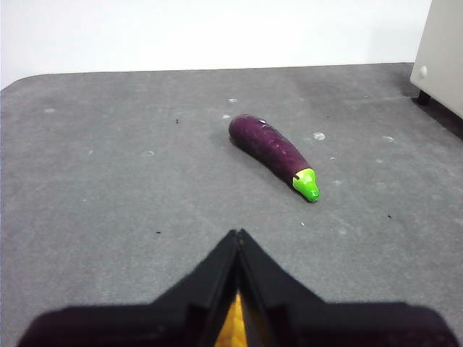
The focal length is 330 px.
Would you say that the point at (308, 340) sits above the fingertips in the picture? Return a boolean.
False.

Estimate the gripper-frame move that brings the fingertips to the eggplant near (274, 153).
Right: 0.041 metres, down: 0.036 metres, forward: 0.245 metres.

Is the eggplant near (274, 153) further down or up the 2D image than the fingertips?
Up.

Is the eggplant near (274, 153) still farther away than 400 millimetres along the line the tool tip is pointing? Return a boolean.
False

